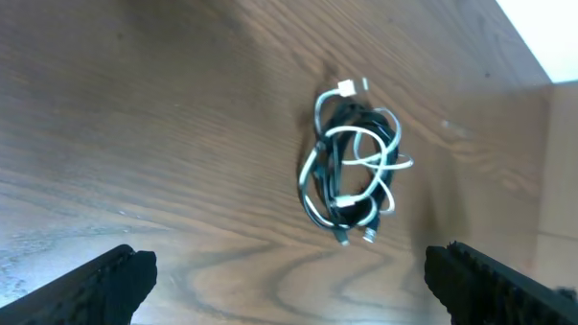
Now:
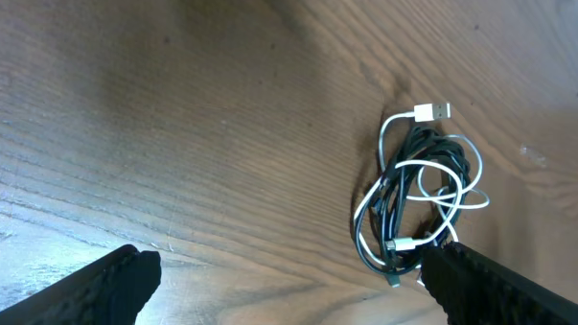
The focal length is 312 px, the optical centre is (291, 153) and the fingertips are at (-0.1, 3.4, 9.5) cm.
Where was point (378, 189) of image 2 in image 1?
[317, 157]
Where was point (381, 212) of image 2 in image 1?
[322, 175]
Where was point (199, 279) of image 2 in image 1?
[166, 243]
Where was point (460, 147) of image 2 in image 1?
[384, 118]
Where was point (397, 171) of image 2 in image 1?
[329, 139]
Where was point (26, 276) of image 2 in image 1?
[8, 244]
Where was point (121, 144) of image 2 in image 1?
[86, 125]
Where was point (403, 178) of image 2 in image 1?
[335, 145]
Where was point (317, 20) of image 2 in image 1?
[250, 17]
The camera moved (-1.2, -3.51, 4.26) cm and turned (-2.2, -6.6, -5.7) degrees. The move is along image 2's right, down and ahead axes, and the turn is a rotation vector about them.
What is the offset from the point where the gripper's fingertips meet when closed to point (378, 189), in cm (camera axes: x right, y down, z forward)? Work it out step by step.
Match in image 1: (317, 157)
Lens distortion: small
Corrected for the turn = (317, 157) rotated by (2.2, 6.6, 5.7) degrees = (354, 149)
Parallax in y = 149 - 189 = -40 px
Pixels from centre = 149 - 153 = -4 px
Depth = (focal length * move down - pixels from centre * move ahead) / parallax = (312 * (-3.51) - (-4) * 4.26) / (-40) = (-1095.12 - (-17.04)) / (-40) = -1078.08 / (-40) = 27.0 cm
Right of the camera = (x - centre x) * depth / focal length = (378 - 291) * 27.0 / 312 = 7.5 cm
Down from the camera = (y - centre y) * depth / focal length = (189 - 153) * 27.0 / 312 = 3.1 cm
Offset = (right, down, depth) - fingertips = (7.5, 3.1, 27.0) - (-0.1, 3.4, 9.5) = (7.6, -0.3, 17.5) cm
Is that point where the fingertips would close? no
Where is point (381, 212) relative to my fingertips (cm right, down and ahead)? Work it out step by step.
Match in image 1: (322, 175)
Lens distortion: small
Corrected for the turn = (322, 175) rotated by (2.2, 6.6, 5.7) degrees = (357, 168)
Parallax in y = 168 - 212 = -44 px
Pixels from centre = 168 - 153 = 15 px
Depth = (focal length * move down - pixels from centre * move ahead) / parallax = (312 * (-3.51) - 15 * 4.26) / (-44) = (-1095.12 - 63.9) / (-44) = -1159.02 / (-44) = 26.3 cm
Right of the camera = (x - centre x) * depth / focal length = (381 - 291) * 26.3 / 312 = 7.6 cm
Down from the camera = (y - centre y) * depth / focal length = (212 - 153) * 26.3 / 312 = 5.0 cm
Offset = (right, down, depth) - fingertips = (7.6, 5.0, 26.3) - (-0.1, 3.4, 9.5) = (7.7, 1.6, 16.8) cm
Is that point where the fingertips would close? no
